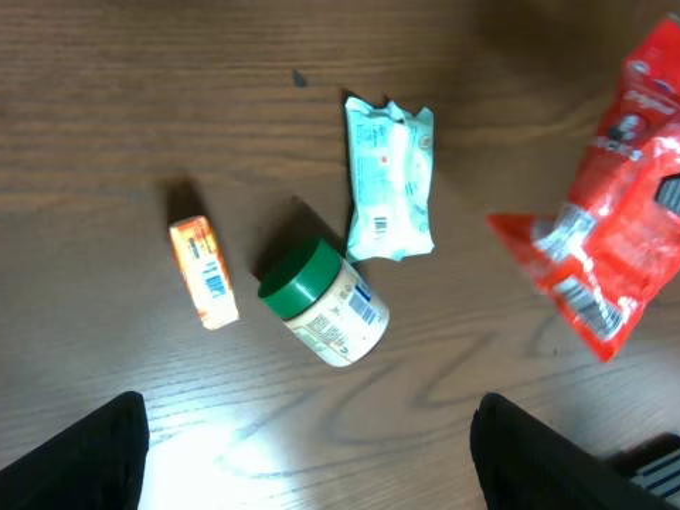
To reach the horizontal middle of the picture, the orange box at [200, 261] must slide right.
Carrying the orange box at [200, 261] to the green-lidded jar means a horizontal move to the right in the frame.
The sideways direction that takes the gripper away from the packet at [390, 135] is left.
The way the green-lidded jar must go, vertically in the frame, to land at the packet is up.
The answer for where the orange box at [200, 261] is vertically in the image relative to the packet is down.
